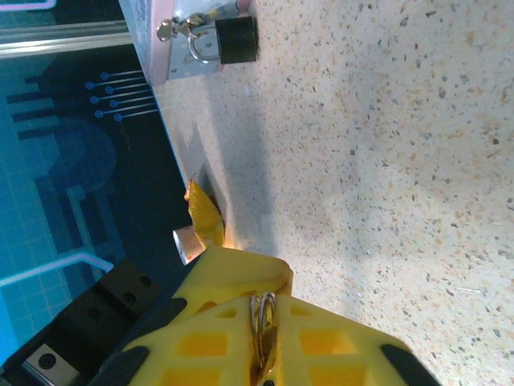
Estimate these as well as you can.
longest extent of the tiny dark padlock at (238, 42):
52 mm
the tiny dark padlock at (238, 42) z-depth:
233 mm
